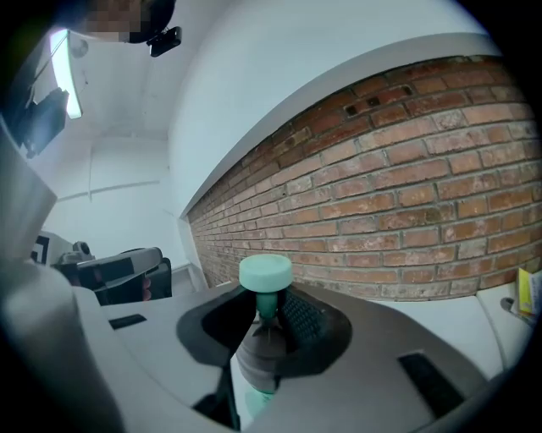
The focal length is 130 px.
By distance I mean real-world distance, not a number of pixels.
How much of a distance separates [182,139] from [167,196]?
3.941 feet

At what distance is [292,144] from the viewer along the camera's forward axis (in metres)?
0.444

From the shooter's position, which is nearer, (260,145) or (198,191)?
(260,145)

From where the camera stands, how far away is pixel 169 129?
1673 millimetres

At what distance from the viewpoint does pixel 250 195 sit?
67.8 centimetres

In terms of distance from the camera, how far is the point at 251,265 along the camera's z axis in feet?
0.308

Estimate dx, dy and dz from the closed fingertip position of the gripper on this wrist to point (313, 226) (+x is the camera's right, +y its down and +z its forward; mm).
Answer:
(177, -27, 348)

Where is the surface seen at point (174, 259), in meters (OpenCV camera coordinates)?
(-1.487, 0.636, 1.724)

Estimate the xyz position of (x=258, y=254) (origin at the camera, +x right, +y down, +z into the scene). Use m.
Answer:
(-0.051, 0.201, 0.720)

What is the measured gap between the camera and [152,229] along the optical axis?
5.245ft

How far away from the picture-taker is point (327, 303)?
67mm

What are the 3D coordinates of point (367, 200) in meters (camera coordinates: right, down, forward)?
(0.290, -0.056, 0.313)

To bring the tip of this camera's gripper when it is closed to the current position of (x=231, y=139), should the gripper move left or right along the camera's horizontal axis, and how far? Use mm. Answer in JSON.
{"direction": "left", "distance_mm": 142}

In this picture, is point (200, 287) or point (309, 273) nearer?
point (309, 273)

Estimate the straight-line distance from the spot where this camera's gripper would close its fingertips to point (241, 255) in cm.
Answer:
79.9

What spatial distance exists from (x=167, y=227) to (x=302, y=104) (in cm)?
229.6

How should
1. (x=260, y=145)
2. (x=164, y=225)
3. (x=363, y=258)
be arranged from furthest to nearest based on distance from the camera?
(x=164, y=225), (x=260, y=145), (x=363, y=258)

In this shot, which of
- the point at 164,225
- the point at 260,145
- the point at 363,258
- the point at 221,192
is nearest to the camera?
the point at 363,258

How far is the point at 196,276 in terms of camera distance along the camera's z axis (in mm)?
1866

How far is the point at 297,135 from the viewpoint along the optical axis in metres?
0.421

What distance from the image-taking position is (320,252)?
450 millimetres

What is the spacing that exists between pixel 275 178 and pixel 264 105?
0.285m

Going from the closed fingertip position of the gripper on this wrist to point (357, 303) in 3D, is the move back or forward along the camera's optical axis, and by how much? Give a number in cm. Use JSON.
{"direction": "back", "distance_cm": 4.5}

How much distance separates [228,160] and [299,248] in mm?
524

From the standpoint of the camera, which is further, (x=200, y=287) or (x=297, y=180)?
(x=200, y=287)

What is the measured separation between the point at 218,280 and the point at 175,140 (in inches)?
74.04

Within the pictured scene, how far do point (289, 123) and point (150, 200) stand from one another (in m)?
2.303
